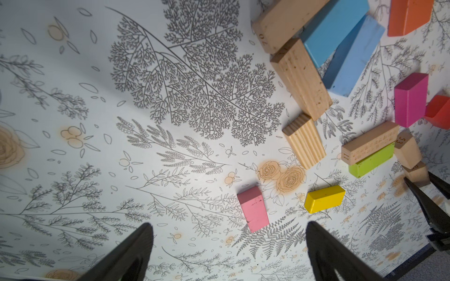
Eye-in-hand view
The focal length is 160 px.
Are the gripper fingertips closer than 500 mm to the green block at <370, 162>? Answer yes or no.
yes
Quick one: lateral offset from the jaws to the yellow block at <324, 197> (mm)?
141 mm right
From the fingertips, how far forward (along the gripper axis) is the yellow block at <324, 197> (mm)?
106 mm
Along the gripper's forward direction, how far do the fingertips have left to the pink block at <253, 209> (mm)?
76 mm
Sideways move to line up with the pink block at <253, 209>, please. Report lengths in mm.
32 mm right
